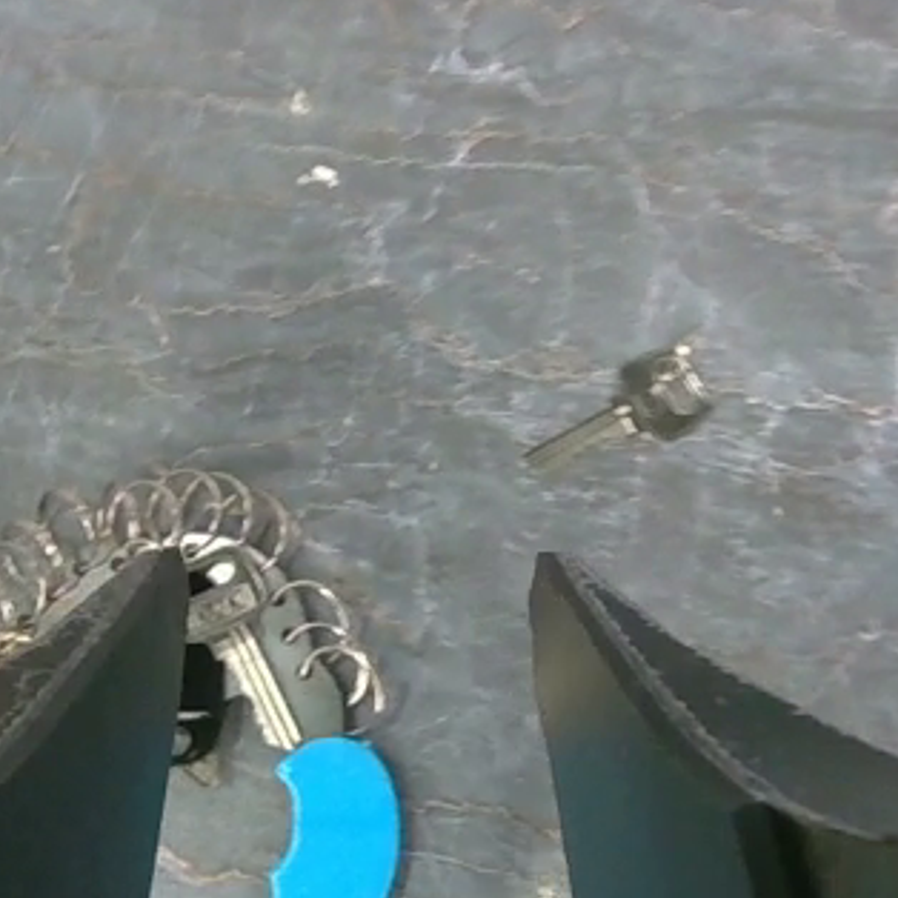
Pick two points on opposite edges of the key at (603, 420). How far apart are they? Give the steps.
Physical size ≈ 5.2 cm
Endpoints: (527, 454), (703, 377)
Apparent size = √((703 - 527)² + (454 - 377)²) = 192 px
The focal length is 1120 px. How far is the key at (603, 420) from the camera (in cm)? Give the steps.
Depth = focal length · physical size / apparent size = 1120 · 5.2 / 192 = 30.3 cm
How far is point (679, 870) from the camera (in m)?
0.087
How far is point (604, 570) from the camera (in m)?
0.288
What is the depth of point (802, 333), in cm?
30.5
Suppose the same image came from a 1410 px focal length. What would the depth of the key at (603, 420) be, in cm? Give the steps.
Depth = focal length · physical size / apparent size = 1410 · 5.2 / 192 = 38.2 cm
